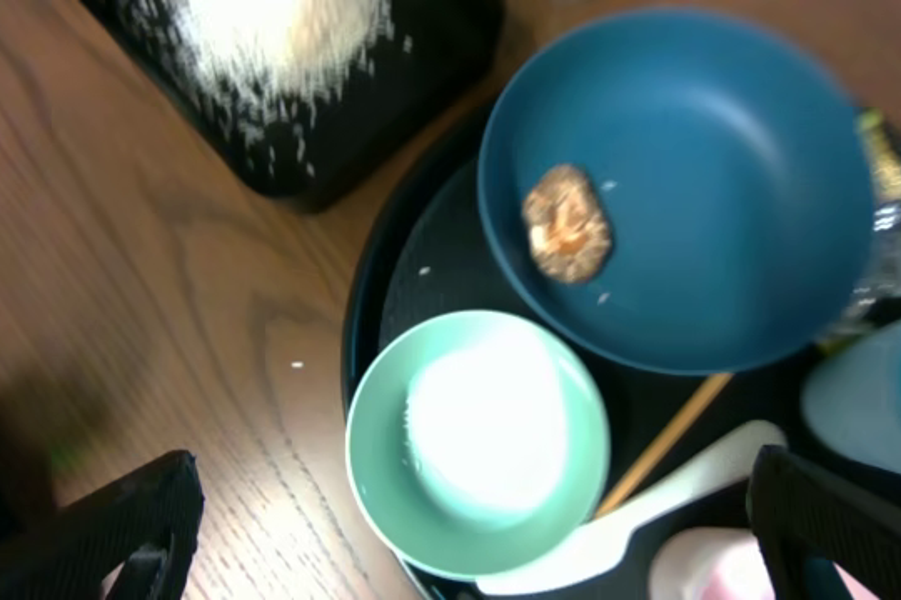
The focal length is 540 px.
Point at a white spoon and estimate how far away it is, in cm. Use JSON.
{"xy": [678, 490], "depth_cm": 28.2}
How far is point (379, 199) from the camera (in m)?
0.333
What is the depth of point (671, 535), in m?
0.280
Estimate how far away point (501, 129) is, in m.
0.296
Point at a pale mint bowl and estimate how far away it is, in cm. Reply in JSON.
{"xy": [479, 437], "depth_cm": 29.1}
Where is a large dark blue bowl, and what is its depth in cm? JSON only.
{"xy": [678, 184], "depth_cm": 32.4}
